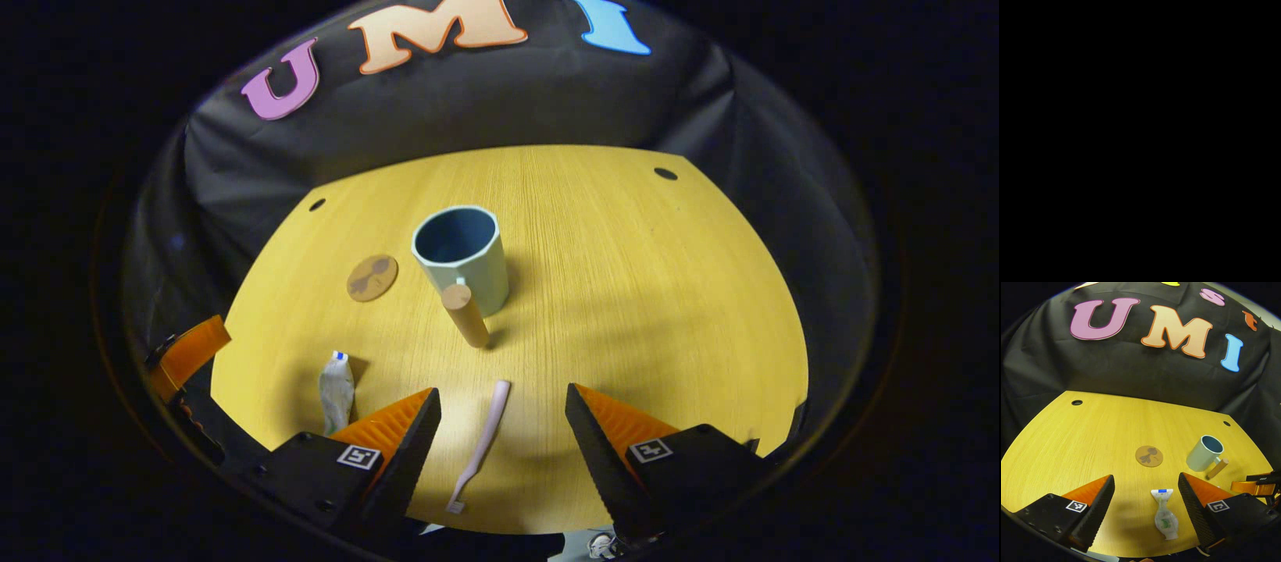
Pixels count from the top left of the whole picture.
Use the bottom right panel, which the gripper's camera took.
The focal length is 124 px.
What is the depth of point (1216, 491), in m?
0.089
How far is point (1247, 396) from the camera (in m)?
0.680
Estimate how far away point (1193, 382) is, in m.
0.613
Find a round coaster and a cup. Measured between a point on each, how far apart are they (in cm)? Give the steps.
Round coaster: pixel (1149, 456), depth: about 34.8 cm
Cup: pixel (1205, 453), depth: about 28.4 cm
Offset in the image plane: about 14.2 cm
Depth offset = 34.8 - 28.4 = 6.4 cm
Total distance = sqrt(offset in the image plane^2 + depth offset^2) = sqrt(14.2^2 + 6.4^2) = 15.6 cm
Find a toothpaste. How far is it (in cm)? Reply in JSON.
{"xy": [1164, 515], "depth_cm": 19.2}
